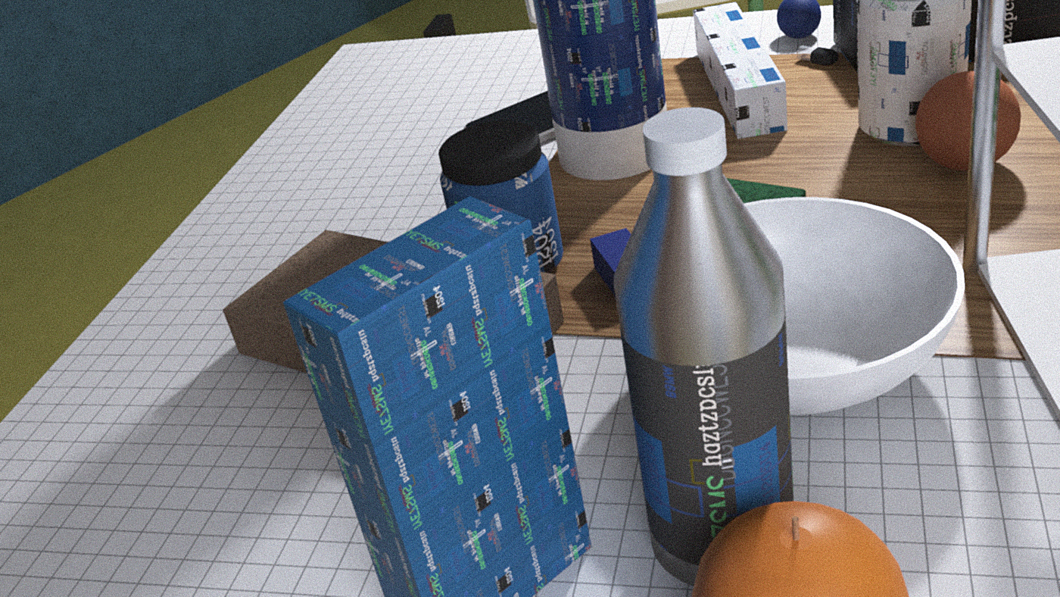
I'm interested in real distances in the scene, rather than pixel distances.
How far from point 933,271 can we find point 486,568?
29.8cm

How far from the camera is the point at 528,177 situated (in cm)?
69.2

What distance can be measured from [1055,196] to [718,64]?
0.932 ft

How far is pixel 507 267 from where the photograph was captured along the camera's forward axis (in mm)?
431

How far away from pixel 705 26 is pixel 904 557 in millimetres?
575

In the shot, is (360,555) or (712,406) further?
(360,555)

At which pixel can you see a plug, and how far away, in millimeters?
[818, 55], 941 millimeters

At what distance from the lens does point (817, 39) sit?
0.998 metres

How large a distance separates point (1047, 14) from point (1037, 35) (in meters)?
0.018

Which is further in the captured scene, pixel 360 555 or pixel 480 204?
pixel 360 555

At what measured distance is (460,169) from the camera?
2.243 feet

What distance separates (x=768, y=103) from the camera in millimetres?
842

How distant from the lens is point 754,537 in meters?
0.420

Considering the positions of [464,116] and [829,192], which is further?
[464,116]

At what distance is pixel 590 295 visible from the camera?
709 millimetres

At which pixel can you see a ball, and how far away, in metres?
(953, 120), 0.724 metres

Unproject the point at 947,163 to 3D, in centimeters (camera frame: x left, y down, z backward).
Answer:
(-28.2, -9.1, -74.6)

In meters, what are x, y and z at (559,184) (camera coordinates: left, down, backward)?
(-0.023, -0.087, -0.843)

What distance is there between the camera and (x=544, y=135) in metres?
0.907
